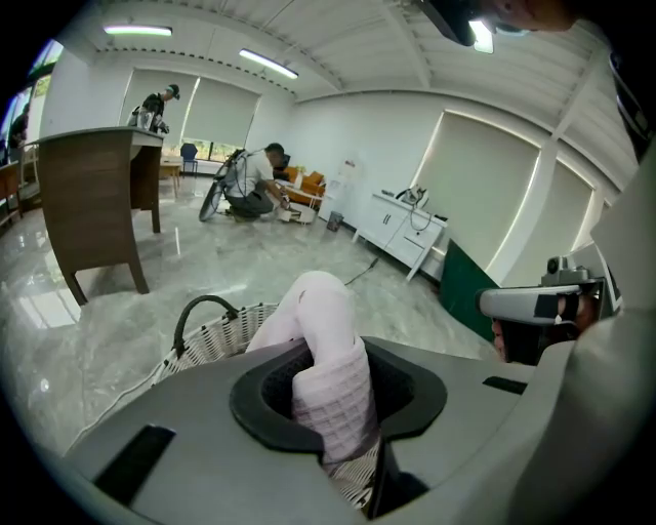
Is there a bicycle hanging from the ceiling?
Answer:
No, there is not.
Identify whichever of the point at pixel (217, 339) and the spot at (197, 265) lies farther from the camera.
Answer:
The spot at (197, 265)
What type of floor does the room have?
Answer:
A shiny, grey, marble-like floor.
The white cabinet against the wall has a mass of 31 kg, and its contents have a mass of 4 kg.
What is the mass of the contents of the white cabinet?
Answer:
4 kg
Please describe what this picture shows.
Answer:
A wide-angle view from a gripper shows a pale pink textured cloth item held above a white woven basket, in a bright room with several people, a wooden desk and a white cabinet.
